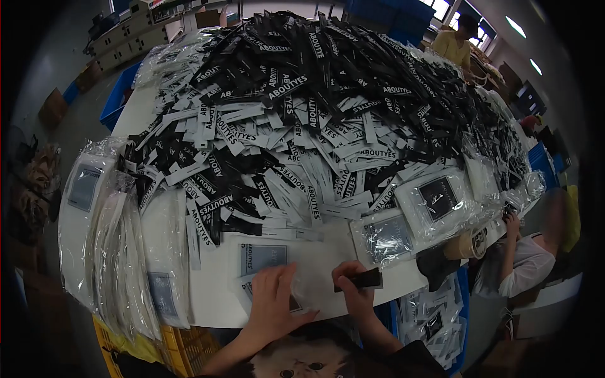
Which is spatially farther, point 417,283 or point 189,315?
point 417,283

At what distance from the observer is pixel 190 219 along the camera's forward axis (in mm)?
372

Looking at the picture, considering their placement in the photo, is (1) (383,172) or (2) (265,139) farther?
(1) (383,172)

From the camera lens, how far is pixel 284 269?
0.887 ft

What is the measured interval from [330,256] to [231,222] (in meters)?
0.222

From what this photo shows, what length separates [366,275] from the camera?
0.253 metres

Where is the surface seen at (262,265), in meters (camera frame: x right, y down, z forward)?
(-0.077, 0.159, 0.374)

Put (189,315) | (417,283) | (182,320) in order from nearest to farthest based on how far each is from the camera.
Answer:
(182,320), (189,315), (417,283)

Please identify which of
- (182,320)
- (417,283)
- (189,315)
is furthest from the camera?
(417,283)

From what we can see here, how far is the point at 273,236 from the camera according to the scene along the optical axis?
1.303 ft

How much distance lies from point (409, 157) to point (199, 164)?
45.5 centimetres

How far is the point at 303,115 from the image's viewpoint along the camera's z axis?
371 mm

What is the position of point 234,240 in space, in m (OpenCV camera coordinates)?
(-0.138, 0.111, 0.388)

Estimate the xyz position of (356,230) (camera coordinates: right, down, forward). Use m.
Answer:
(0.125, 0.092, 0.403)

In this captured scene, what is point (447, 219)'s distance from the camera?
32.4 centimetres

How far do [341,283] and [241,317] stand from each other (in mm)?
225

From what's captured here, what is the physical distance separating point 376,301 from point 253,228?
36.1cm

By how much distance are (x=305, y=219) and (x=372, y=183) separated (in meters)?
0.191

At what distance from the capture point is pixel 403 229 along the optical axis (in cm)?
37.4

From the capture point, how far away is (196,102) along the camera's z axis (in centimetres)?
34.1

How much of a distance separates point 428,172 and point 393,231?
16.4 cm

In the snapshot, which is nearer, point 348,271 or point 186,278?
point 348,271

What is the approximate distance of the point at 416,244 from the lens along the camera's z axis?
353 mm
